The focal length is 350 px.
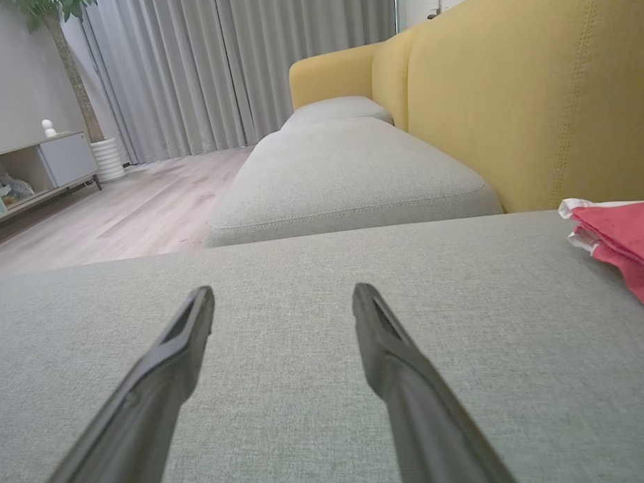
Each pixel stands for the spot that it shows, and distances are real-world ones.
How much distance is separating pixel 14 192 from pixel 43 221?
0.280 meters

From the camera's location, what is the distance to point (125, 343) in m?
0.265

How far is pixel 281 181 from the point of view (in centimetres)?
75.0

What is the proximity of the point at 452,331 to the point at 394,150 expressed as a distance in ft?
2.201

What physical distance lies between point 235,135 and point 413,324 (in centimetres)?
382.5

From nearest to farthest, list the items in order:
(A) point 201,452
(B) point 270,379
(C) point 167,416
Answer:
(C) point 167,416
(A) point 201,452
(B) point 270,379

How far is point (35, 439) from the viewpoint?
0.191 meters

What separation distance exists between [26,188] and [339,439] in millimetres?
3007

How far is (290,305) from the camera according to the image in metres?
0.291

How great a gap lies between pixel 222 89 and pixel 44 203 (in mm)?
2013

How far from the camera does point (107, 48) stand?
3.380 metres

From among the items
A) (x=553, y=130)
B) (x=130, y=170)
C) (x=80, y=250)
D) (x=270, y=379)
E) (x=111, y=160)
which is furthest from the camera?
(x=130, y=170)

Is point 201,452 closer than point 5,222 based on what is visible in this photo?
Yes

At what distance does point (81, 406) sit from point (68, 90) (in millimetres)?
3874

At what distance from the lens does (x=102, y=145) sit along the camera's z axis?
2991mm

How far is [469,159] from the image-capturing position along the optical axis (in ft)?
2.817

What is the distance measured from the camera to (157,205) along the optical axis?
2104 millimetres

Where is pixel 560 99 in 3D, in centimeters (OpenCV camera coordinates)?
(33.6, -20.1, 53.8)

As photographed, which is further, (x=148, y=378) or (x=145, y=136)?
(x=145, y=136)

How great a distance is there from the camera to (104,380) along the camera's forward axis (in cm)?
23.1

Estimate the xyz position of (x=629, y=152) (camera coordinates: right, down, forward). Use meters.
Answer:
(0.427, -0.123, 0.527)

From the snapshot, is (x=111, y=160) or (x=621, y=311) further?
(x=111, y=160)

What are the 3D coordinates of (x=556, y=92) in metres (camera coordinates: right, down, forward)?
(0.332, -0.212, 0.541)
